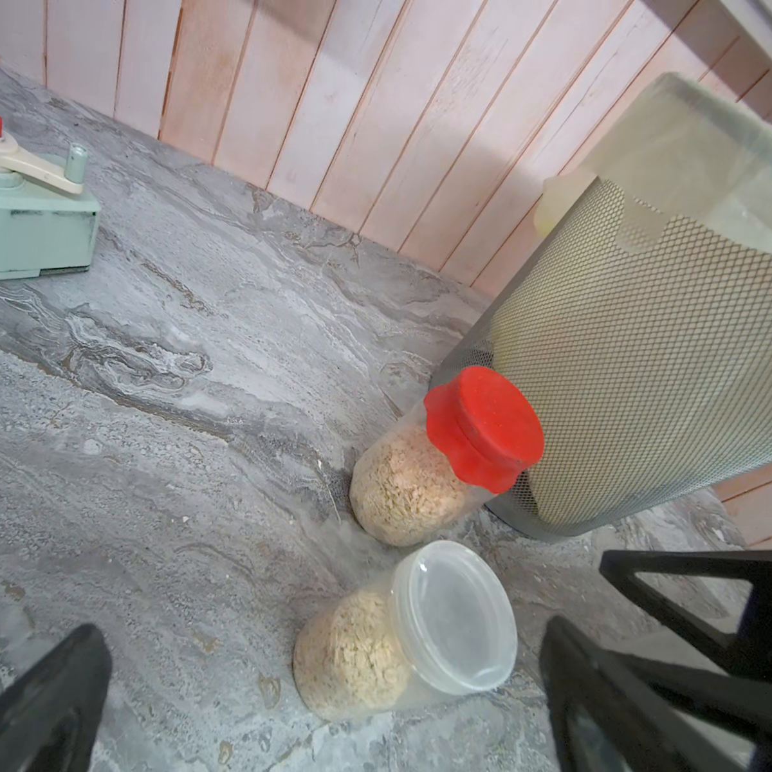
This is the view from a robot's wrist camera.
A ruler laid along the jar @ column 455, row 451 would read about 5.3 inches.
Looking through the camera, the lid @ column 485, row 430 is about 9.1 inches away.
